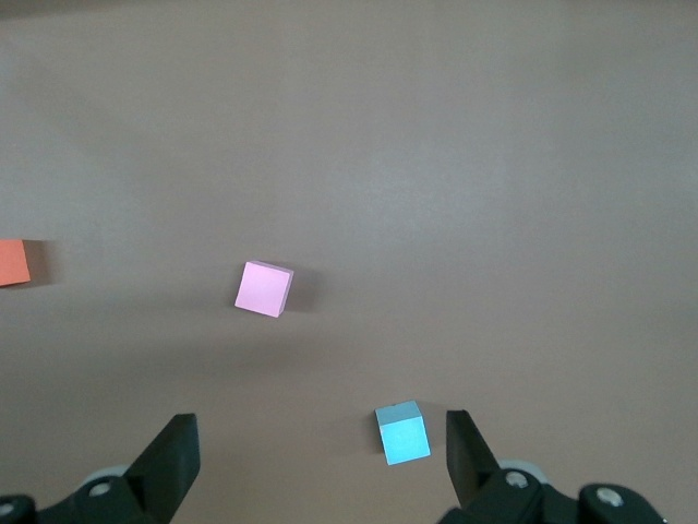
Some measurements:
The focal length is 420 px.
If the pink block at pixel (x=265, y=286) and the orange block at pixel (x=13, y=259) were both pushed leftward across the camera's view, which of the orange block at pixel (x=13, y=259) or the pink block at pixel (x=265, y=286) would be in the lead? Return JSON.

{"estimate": "the orange block"}

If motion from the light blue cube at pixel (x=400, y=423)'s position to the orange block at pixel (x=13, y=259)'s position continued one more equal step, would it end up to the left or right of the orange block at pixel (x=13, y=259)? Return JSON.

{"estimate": "left"}

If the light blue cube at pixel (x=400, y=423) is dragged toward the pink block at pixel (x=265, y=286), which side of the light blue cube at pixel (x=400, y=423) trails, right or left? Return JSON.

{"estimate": "right"}

